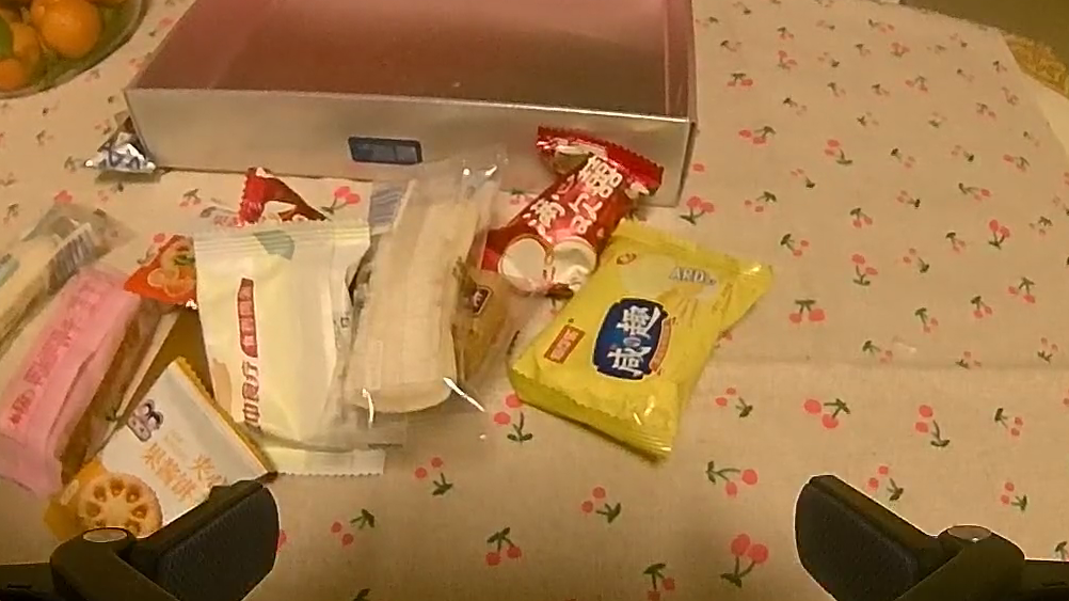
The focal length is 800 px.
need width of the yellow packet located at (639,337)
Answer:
5.0 cm
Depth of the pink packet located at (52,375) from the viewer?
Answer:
24.1 cm
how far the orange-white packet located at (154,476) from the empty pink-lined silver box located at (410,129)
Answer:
16.7 cm
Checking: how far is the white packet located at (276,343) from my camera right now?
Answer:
25.2 cm
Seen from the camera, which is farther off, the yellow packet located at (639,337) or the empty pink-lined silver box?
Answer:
the empty pink-lined silver box
